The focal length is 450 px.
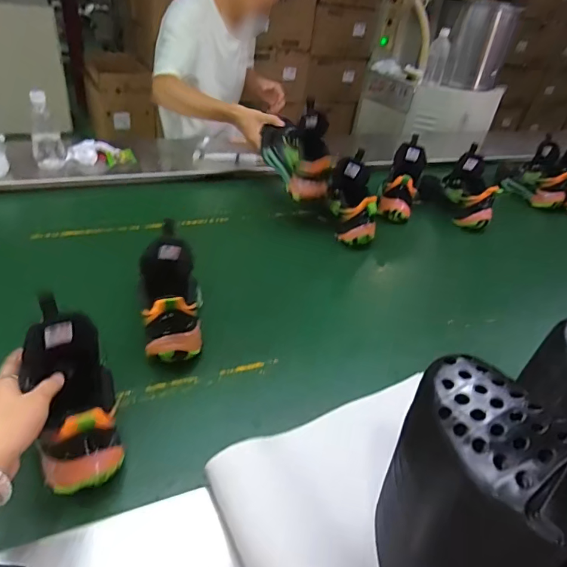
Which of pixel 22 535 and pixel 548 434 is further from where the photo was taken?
pixel 22 535

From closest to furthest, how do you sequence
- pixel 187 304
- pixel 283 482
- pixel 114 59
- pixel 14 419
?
pixel 14 419, pixel 283 482, pixel 187 304, pixel 114 59

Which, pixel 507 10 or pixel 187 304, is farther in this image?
pixel 507 10

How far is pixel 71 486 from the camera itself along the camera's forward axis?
459 millimetres

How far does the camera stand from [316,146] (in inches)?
36.80

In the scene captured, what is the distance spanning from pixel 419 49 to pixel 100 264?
137.3cm

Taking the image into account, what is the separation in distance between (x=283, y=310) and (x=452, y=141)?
4.074ft

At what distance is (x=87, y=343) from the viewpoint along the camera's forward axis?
0.508 m

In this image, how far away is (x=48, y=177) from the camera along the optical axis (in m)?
1.009

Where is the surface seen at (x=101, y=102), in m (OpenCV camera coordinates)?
(-1.034, -1.030, 2.541)

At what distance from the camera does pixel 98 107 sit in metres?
2.531

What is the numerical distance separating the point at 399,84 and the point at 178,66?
0.834m

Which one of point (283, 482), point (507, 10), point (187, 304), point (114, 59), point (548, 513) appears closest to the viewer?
point (548, 513)

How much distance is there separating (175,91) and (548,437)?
1.043 meters

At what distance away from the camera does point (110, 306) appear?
1088 mm

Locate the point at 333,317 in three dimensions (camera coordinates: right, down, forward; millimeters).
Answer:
(87, 59, 772)

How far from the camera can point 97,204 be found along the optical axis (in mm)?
1038

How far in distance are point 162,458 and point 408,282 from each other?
1.846 ft

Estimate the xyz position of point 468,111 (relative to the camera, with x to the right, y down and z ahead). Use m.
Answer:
(0.676, -0.628, 1.635)

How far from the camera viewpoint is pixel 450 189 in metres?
1.088

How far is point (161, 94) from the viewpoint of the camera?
1067mm

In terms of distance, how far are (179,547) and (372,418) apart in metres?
0.241
